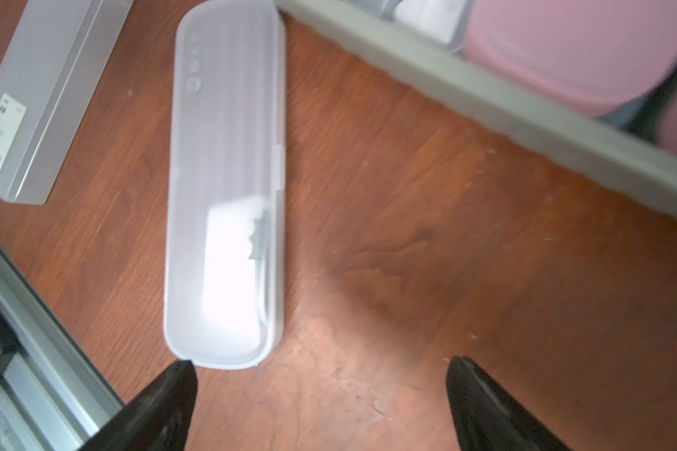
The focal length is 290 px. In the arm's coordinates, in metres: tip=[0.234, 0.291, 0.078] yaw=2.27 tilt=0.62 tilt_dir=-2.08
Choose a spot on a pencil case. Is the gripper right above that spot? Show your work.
Pencil case: pixel (232, 267)
Spot straight below the gripper: (361, 325)
Offset right in the picture ≈ -0.078 m
Offset up in the picture ≈ 0.029 m
Picture right, in the arm's axes = (cos(yaw), sin(yaw)) = (cos(2.27), sin(2.27)) = (-0.644, 0.765)
Picture up, in the arm's axes = (-sin(yaw), cos(yaw)) = (-0.765, -0.644)
Move = offset right × picture right + offset up × picture up = -0.078 × (-0.644, 0.765) + 0.029 × (-0.765, -0.644) = (0.028, -0.078) m
Target = tip + move = (0.234, 0.291) + (0.028, -0.078) = (0.262, 0.213) m
Distance to move = √(0.028² + (-0.078)²) = 0.083 m
Lined up (within 0.02 m)? 0.083 ≥ 0.02, so no
